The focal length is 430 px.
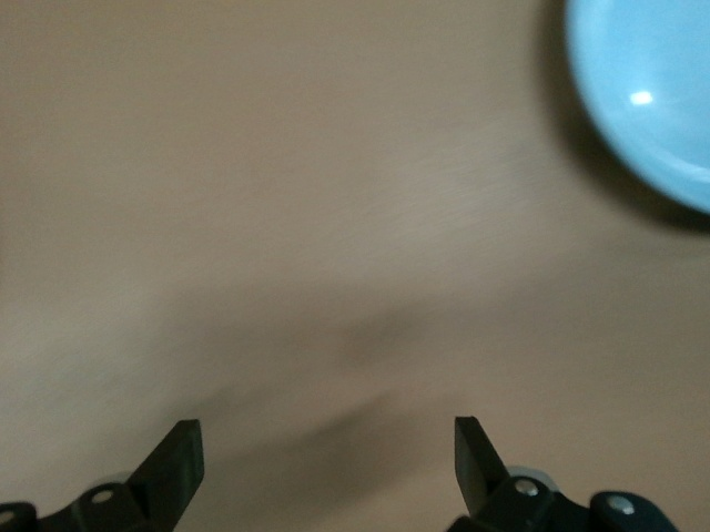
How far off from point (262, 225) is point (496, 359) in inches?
5.63

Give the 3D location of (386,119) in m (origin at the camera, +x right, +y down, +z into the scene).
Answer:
(0.015, -0.079, 0.227)

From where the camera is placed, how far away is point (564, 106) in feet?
0.743

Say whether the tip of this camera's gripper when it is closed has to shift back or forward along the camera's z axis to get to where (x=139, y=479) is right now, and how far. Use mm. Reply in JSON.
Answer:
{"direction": "back", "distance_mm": 50}

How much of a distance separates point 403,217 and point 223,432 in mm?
149

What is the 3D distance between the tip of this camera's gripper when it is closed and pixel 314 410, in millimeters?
67

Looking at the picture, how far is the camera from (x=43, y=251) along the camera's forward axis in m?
0.226

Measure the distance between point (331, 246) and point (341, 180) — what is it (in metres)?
0.036

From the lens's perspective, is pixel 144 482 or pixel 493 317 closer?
pixel 144 482

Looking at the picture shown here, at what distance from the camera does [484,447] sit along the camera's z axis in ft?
0.408

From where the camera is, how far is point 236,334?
227 mm

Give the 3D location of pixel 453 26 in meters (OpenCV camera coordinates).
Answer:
(0.051, -0.129, 0.227)

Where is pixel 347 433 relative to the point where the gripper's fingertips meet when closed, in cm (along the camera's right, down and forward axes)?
(0.6, 2.9, 6.4)

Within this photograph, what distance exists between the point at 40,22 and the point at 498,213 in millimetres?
263

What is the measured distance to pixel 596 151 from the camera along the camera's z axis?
227mm

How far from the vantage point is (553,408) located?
8.98 inches

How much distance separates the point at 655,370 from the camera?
228mm

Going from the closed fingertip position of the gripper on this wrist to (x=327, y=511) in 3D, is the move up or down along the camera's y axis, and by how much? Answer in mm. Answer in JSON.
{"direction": "down", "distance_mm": 71}

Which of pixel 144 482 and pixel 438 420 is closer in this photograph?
pixel 144 482

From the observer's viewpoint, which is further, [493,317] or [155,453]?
[493,317]

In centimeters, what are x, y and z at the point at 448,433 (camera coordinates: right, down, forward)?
(4.9, 8.9, 22.8)

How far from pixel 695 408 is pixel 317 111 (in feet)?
0.843

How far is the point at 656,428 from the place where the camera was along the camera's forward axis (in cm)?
22.8

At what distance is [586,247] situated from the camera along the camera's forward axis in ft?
0.746

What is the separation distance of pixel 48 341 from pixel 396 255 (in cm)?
19.1
